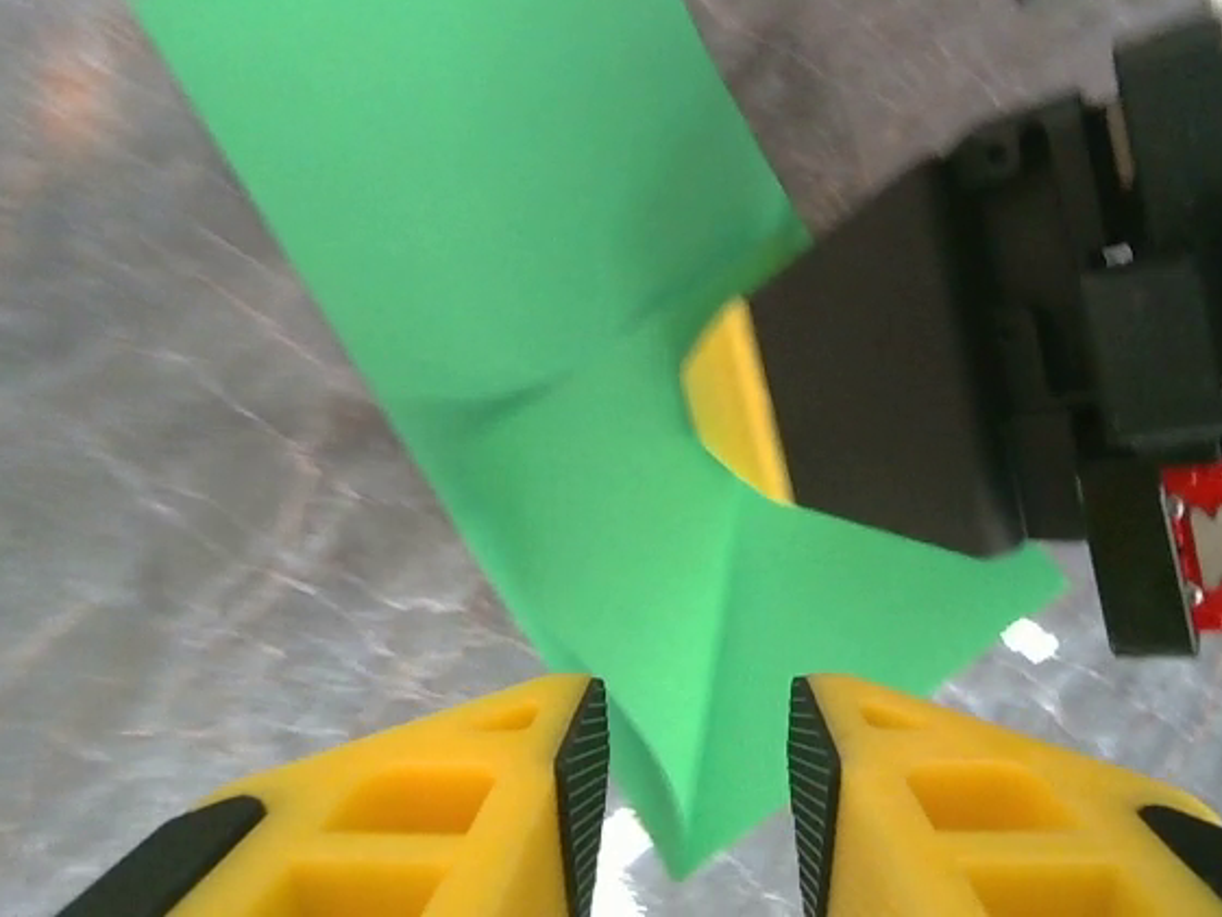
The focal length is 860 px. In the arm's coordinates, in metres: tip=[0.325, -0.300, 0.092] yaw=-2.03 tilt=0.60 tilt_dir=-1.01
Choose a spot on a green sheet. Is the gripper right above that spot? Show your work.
Green sheet: pixel (451, 79)
Spot straight below the gripper: (566, 593)
Offset right in the picture ≈ -0.022 m
Offset up in the picture ≈ 0.101 m
Picture right, in the arm's axes = (cos(yaw), sin(yaw)) = (cos(-2.03), sin(-2.03)) = (-0.443, -0.896)
Picture up, in the arm's axes = (-sin(yaw), cos(yaw)) = (0.896, -0.443)
Move = offset right × picture right + offset up × picture up = -0.022 × (-0.443, -0.896) + 0.101 × (0.896, -0.443) = (0.100, -0.025) m
New position = tip + move = (0.325, -0.300) + (0.100, -0.025) = (0.425, -0.325) m
Distance to move = √(0.100² + (-0.025)²) = 0.103 m
Lined up (within 0.02 m)? 0.103 ≥ 0.02, so no
